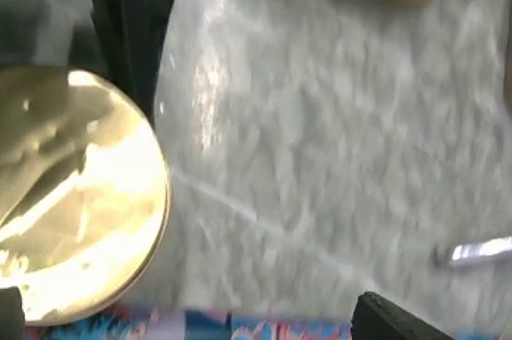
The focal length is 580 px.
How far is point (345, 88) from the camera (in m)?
0.275
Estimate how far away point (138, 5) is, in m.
0.170
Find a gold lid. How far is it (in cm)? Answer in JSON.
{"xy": [37, 178], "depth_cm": 18.0}
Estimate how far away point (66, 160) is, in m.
0.182
